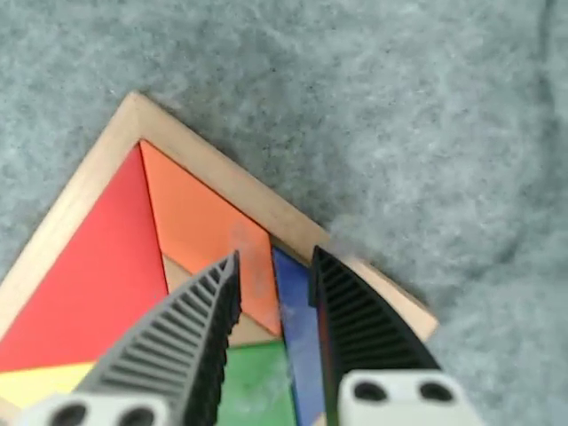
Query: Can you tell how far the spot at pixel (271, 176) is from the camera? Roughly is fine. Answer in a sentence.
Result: The scene depth at the spot at pixel (271, 176) is 132 millimetres.
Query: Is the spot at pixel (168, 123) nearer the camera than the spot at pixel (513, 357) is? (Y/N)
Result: Y
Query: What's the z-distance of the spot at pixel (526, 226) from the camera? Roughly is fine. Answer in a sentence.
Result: Relative to the camera, the spot at pixel (526, 226) sits at a depth of 132 millimetres.
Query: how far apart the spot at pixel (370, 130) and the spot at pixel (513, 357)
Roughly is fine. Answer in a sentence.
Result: The real-world distance between the spot at pixel (370, 130) and the spot at pixel (513, 357) is approximately 94 millimetres.
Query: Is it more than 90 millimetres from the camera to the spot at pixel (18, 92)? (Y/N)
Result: Y
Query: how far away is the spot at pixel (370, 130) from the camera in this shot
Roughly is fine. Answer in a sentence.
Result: The picture puts the spot at pixel (370, 130) at a depth of 128 millimetres.
